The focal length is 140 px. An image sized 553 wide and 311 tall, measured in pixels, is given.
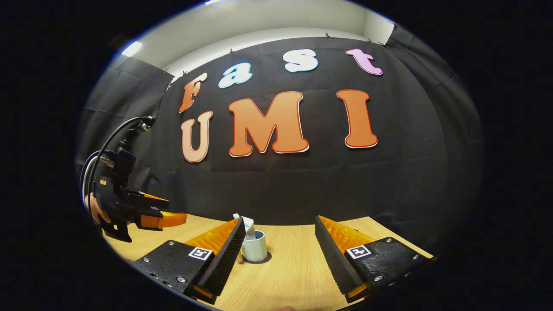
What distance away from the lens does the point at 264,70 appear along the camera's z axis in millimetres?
606

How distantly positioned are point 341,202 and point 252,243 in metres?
0.41

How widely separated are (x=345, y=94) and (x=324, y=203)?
0.55m

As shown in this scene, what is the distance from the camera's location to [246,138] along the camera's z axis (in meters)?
0.62

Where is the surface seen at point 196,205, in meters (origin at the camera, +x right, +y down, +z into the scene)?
(-0.508, 0.322, 0.714)

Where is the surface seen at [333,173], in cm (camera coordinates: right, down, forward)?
(22.7, 6.1, 53.5)

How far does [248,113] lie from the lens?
0.61 meters

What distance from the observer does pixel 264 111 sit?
0.59 meters

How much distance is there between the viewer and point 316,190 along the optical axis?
0.56m

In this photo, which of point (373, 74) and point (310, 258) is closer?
point (310, 258)

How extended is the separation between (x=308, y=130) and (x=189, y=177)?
742 mm

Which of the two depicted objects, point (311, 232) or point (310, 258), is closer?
point (310, 258)

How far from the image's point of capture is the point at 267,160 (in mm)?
600

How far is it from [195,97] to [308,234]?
3.607 feet

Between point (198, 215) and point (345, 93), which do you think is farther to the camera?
point (198, 215)

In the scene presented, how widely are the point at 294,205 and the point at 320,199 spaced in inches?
4.58

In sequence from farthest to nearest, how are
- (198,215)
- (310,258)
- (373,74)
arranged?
(198,215), (373,74), (310,258)

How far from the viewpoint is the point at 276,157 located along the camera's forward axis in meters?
0.59

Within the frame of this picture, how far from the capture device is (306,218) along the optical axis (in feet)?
1.87

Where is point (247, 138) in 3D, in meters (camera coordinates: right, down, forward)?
(-0.139, -0.115, 0.620)

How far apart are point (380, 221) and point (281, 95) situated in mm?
846

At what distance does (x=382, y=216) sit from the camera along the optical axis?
47.8 centimetres

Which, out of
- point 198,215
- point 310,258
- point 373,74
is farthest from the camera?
point 198,215
